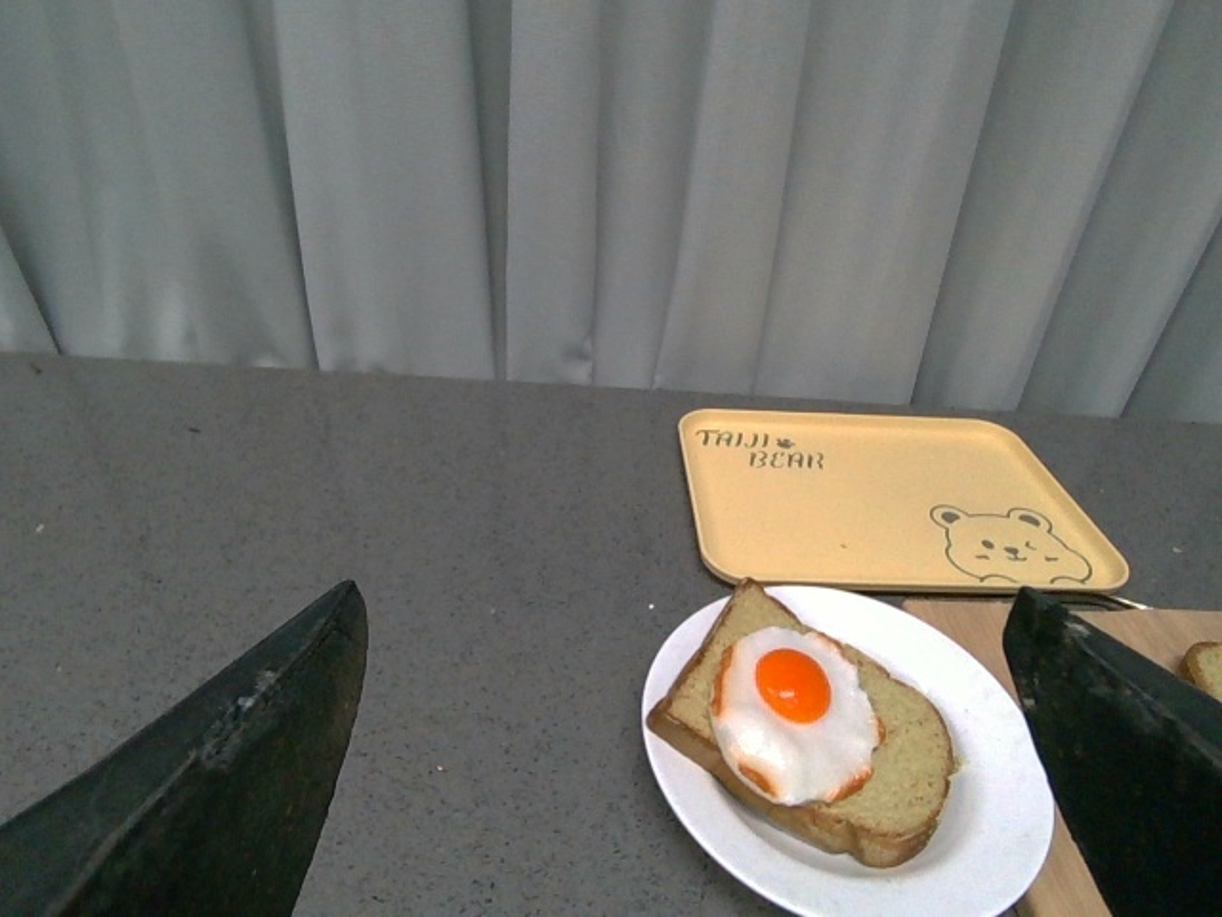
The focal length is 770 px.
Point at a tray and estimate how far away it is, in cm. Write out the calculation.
Position in the image: (850, 501)
Edge pixels: (691, 495), (1082, 510)
Span in pixels = √((1082 − 691)² + (510 − 495)²) = 391 px
Actual span ≈ 31.4 cm
Depth = focal length × actual span / span in pixels = 770 × 31.4 / 391 = 61.8 cm
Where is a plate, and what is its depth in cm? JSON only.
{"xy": [986, 851], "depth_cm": 34.5}
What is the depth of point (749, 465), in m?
0.645
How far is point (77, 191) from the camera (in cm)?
66.3
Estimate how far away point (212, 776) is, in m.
0.066
